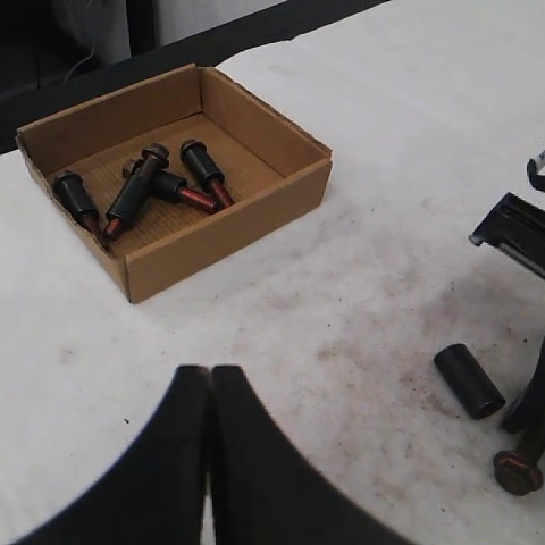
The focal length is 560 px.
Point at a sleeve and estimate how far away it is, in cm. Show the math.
Location: (469, 380)
Edges: (452, 392), (483, 371)
Span in the image = √((483 − 452)² + (392 − 371)²) = 37 px
Physical span ≈ 1.8 cm
Depth = focal length × physical span / span in the image = 560 × 1.8 / 37 = 27.2 cm
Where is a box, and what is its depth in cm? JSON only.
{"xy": [232, 228], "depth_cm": 33.5}
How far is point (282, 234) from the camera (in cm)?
36.5
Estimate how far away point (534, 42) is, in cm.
53.1
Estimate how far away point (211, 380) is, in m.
0.11
